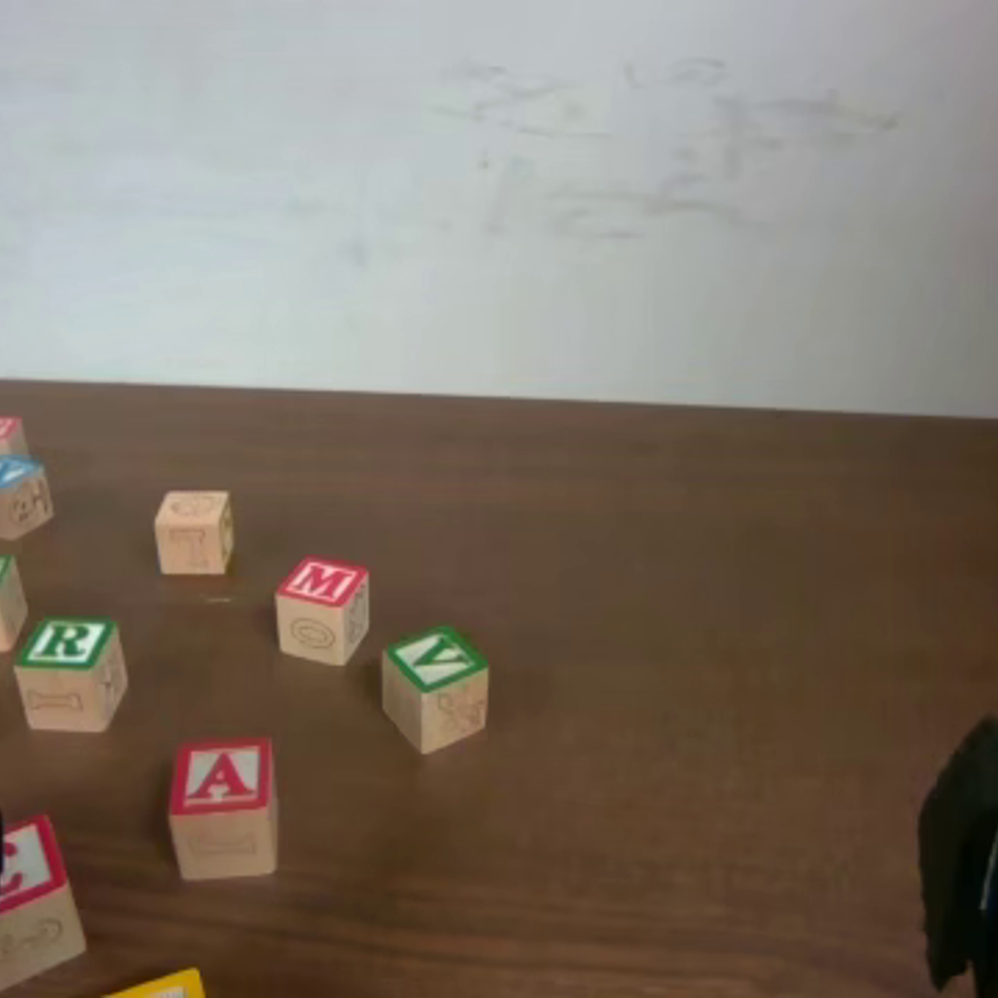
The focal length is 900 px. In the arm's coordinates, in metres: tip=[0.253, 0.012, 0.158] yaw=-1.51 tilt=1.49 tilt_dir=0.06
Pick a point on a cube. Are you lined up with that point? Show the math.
Cube: at (29, 885)
Spot straight below the gripper: below the image
Error right in the image ≈ -0.108 m
Error up in the image ≈ 0.099 m
Image right, in the arm's axes = (cos(yaw), sin(yaw)) = (cos(-1.51), sin(-1.51)) = (0.061, -0.998)
Image up, in the arm's axes = (-sin(yaw), cos(yaw)) = (0.998, 0.061)
Move = error right · image right + error up · image up = -0.108 · (0.061, -0.998) + 0.099 · (0.998, 0.061) = (0.092, 0.114) m
Target = tip + move = (0.253, 0.012) + (0.092, 0.114) = (0.345, 0.126) m
Distance to move = √(0.092² + 0.114²) = 0.146 m
Lined up (within 0.02 m)? 0.146 ≥ 0.02, so no
